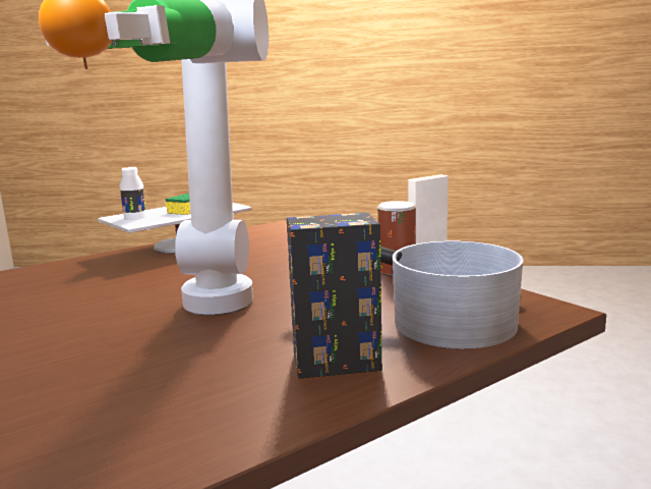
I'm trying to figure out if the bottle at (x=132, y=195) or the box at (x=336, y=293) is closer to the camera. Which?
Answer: The box.
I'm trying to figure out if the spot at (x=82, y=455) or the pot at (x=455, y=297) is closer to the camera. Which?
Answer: The spot at (x=82, y=455).
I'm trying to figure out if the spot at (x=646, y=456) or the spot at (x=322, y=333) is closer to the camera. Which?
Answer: The spot at (x=322, y=333).
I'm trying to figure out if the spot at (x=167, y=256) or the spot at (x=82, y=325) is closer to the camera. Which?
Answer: The spot at (x=82, y=325).
